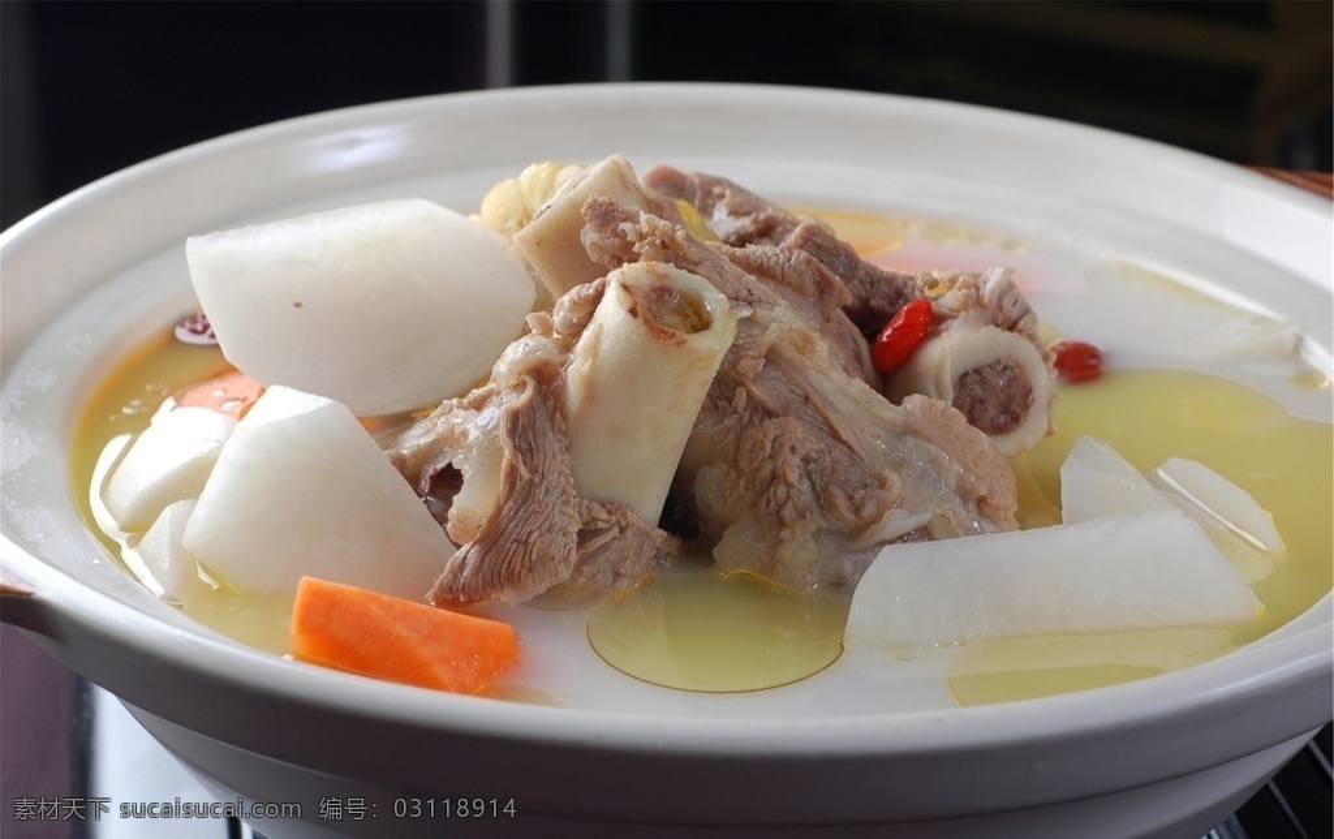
[request] length the white radish chunk located at x=1045, y=585 please
[reply] 0.075 m
[request] How long would the carrot slice located at x=397, y=637 be if I held it up to a ruler?
[reply] 0.042 m
